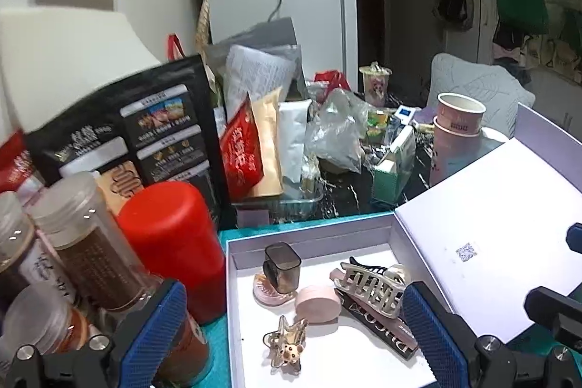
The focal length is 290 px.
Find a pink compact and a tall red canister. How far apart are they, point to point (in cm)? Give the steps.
Pink compact: pixel (317, 304), depth ≈ 29.4 cm
Tall red canister: pixel (167, 224), depth ≈ 24.8 cm
Gap across the image ≈ 16.6 cm
Depth gap = 29.4 − 24.8 = 4.6 cm
Distance = √(gap across the image² + depth gap²) = √(16.6² + 4.6²) = 17.2 cm
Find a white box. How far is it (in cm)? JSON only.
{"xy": [513, 203], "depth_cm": 27.3}
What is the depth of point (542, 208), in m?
0.245
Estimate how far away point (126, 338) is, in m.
0.072
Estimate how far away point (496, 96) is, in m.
0.588
